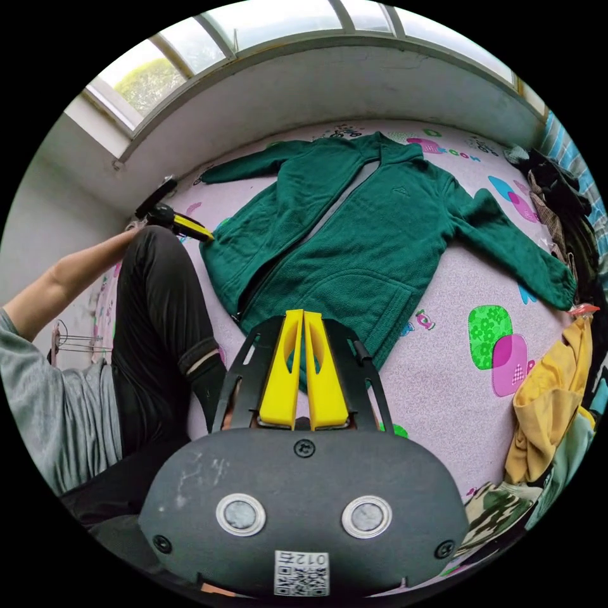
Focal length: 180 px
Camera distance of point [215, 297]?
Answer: 43.5 cm
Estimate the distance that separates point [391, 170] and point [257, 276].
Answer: 47.0 cm
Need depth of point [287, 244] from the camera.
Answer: 37.4 cm
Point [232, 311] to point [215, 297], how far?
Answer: 9.5 cm
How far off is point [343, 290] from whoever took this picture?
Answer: 33.0 cm
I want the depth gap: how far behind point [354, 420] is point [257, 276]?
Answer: 31.2 cm
